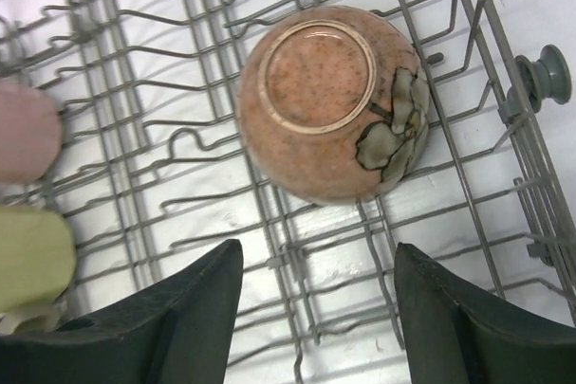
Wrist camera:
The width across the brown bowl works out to 113 mm.
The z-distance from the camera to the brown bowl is 227 mm.
